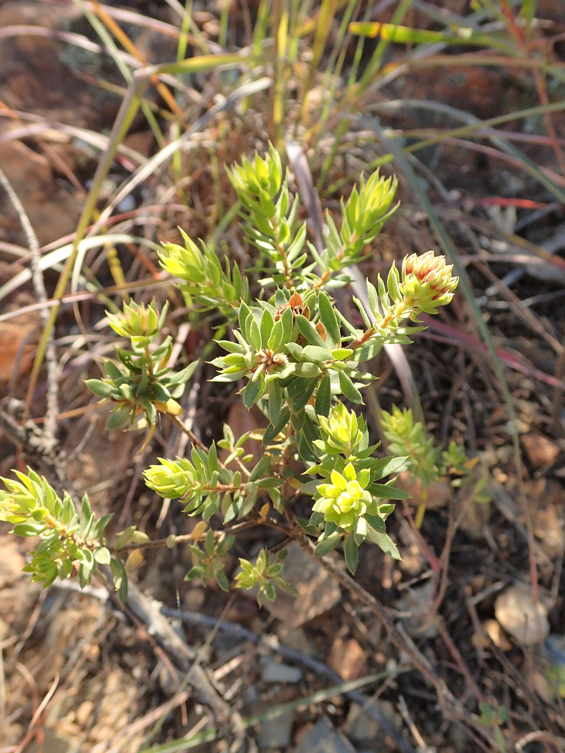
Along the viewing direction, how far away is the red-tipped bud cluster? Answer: 0.185 m.
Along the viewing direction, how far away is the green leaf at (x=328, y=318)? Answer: 0.193 m.
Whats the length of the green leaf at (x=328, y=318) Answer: 0.018 m.
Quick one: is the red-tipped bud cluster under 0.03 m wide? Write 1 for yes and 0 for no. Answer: 1
